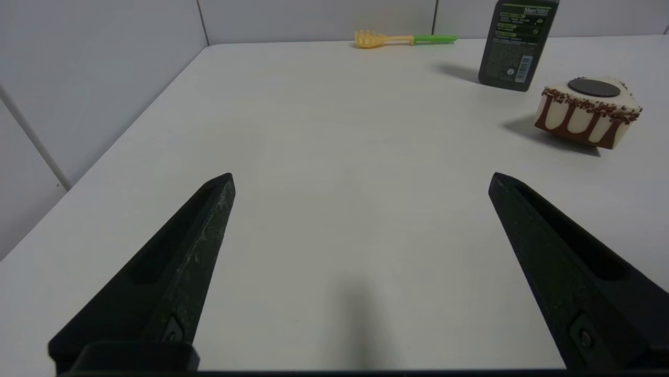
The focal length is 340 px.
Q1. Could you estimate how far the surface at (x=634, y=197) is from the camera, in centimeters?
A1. approx. 28.7 centimeters

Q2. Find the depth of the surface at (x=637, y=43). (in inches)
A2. approx. 22.2 inches

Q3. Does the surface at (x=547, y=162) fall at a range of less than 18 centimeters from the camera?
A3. no

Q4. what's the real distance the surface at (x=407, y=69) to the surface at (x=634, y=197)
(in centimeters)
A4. approx. 32.2 centimeters

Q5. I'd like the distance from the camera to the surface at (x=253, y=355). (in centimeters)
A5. approx. 20.3 centimeters

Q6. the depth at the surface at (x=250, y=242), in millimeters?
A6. approx. 264 millimeters

